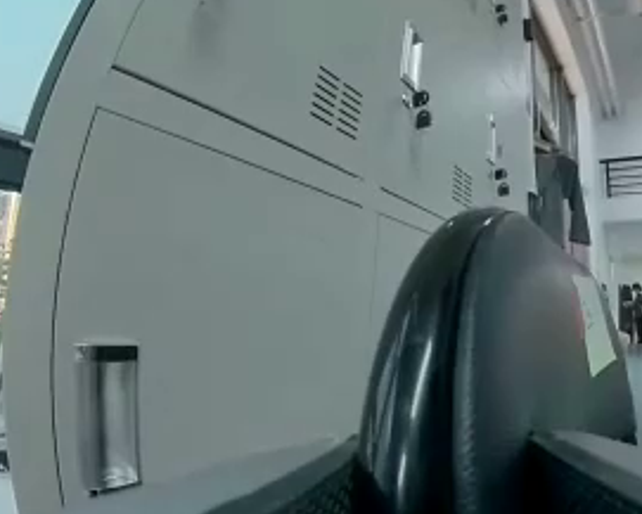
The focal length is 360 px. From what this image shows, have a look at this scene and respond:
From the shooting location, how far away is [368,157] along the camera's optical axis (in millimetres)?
393

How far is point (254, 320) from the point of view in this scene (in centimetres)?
29.4

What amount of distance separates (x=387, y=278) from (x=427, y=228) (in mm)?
112

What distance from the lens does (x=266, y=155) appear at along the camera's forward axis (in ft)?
1.01

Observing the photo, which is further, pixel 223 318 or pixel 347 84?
pixel 347 84

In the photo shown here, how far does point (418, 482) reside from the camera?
0.227 ft

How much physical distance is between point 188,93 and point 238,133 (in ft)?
0.16

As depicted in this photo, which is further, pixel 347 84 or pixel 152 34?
pixel 347 84

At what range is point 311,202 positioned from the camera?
1.111 ft

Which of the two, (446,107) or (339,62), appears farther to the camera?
(446,107)

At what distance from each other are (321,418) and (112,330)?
0.653ft

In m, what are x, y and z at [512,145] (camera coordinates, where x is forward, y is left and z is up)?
(0.727, -0.430, 0.268)

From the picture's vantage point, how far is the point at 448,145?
0.52m

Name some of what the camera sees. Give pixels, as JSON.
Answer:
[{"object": "backrest", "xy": [474, 425]}]

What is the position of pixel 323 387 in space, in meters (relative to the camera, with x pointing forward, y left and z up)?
(0.339, 0.002, -0.124)

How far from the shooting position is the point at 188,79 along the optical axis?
0.26 m

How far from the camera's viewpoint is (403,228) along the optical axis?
1.423ft

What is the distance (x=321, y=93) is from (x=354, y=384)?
298mm
